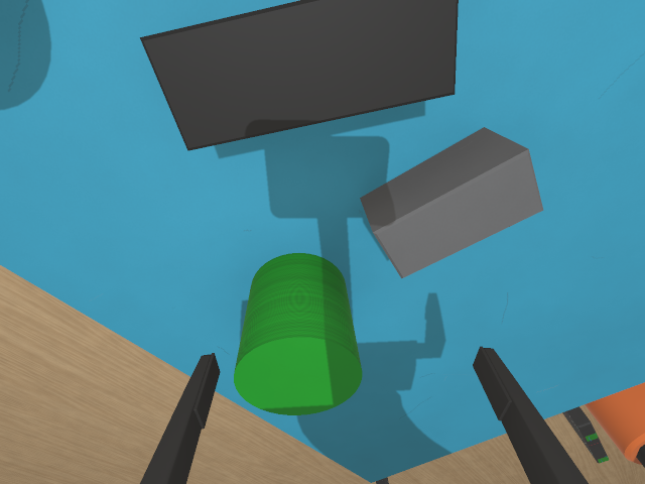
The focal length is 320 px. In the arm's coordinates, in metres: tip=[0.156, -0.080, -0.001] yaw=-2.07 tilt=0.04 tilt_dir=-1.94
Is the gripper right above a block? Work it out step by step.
Block: pixel (453, 201)
Spot straight below the gripper: (346, 353)
Offset right in the image ≈ 0.042 m
Offset up in the image ≈ 0.055 m
Image right, in the arm's axes = (cos(yaw), sin(yaw)) = (cos(-2.07), sin(-2.07)) = (-0.479, -0.878)
Image up, in the arm's axes = (-sin(yaw), cos(yaw)) = (0.878, -0.479)
Move = offset right · image right + offset up · image up = 0.042 · (-0.479, -0.878) + 0.055 · (0.878, -0.479) = (0.028, -0.063) m
Goal = tip + move = (0.156, -0.080) + (0.028, -0.063) = (0.184, -0.143) m
Distance to move = √(0.028² + (-0.063)²) = 0.069 m
Lined up (within 0.02 m)? 0.069 ≥ 0.02, so no
